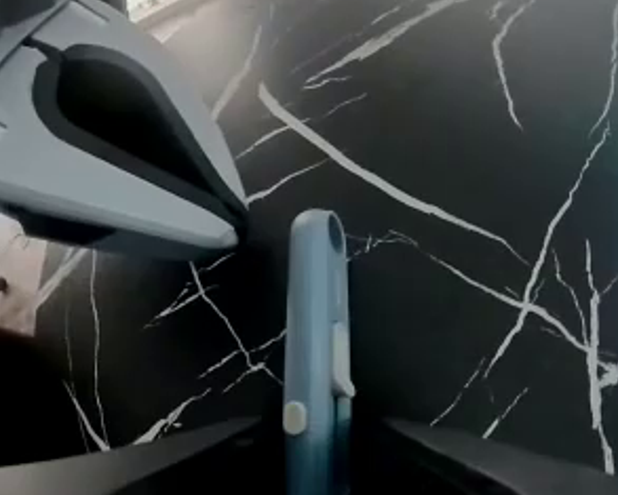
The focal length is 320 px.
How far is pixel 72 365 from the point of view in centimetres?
14.1

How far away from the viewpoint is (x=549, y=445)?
8.9 cm

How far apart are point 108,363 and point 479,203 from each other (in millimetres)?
197

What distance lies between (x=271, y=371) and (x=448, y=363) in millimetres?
71

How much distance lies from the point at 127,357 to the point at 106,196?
0.088 m

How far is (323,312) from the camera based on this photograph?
0.106m

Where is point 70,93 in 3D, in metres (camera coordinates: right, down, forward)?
(-0.090, -0.058, 0.099)

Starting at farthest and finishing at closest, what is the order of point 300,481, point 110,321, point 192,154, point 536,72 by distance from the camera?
point 536,72 > point 110,321 > point 192,154 > point 300,481

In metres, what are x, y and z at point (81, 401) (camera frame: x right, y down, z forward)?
(-0.115, 0.075, 0.132)

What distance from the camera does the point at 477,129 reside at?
16.0cm

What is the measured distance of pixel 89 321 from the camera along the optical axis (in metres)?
0.151

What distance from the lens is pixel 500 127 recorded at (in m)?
0.158

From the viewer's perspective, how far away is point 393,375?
0.114 m

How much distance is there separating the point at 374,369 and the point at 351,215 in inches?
2.79

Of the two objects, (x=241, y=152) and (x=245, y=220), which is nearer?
(x=245, y=220)

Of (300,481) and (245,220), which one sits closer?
(300,481)

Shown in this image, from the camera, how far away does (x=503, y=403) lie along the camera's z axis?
0.330 feet

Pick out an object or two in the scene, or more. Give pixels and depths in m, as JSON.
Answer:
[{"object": "utility knife", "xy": [315, 329], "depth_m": 0.104}]
